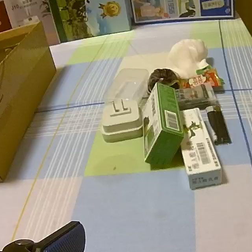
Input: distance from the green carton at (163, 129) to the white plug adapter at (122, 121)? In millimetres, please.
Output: 103 millimetres
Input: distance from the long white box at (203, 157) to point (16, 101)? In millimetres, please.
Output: 331 millimetres
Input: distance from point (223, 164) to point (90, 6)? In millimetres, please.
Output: 584 millimetres
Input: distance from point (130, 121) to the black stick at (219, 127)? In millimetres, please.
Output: 129 millimetres
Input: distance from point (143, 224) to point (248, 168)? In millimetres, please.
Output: 148 millimetres
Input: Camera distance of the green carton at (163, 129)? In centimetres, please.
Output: 34.2 centimetres
